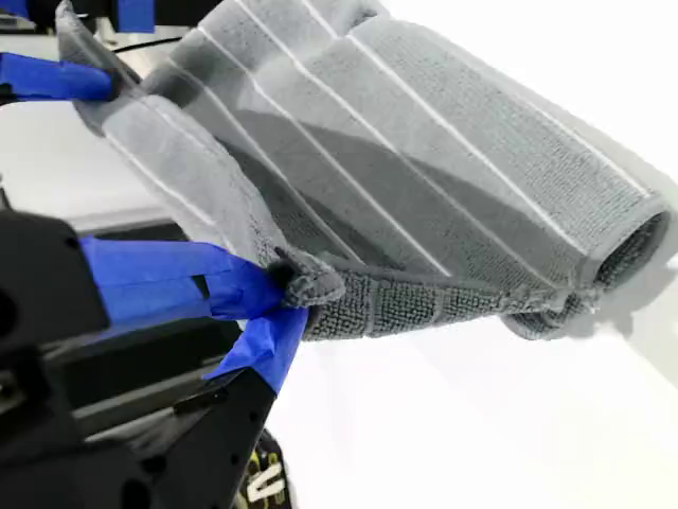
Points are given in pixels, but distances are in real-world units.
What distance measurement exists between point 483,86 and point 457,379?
0.164m

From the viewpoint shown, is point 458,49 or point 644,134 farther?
point 458,49

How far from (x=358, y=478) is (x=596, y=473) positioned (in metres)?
0.294

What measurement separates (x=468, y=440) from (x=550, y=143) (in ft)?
0.598

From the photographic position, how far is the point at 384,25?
0.786 ft

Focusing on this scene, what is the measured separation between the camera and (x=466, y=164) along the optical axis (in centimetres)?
20.7

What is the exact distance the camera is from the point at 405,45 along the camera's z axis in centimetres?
23.0

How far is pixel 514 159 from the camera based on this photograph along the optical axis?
194mm

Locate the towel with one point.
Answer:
(424,159)

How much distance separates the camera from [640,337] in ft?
0.573

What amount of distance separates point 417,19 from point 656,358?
180 millimetres

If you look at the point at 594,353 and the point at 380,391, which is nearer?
the point at 594,353

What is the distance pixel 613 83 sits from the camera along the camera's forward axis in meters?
0.161

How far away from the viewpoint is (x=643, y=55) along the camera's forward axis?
0.150 m

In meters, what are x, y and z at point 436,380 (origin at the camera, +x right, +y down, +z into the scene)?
(0.060, 0.079, 0.301)

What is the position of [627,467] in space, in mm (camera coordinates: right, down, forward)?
(114, 85, 192)

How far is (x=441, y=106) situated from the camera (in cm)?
21.6
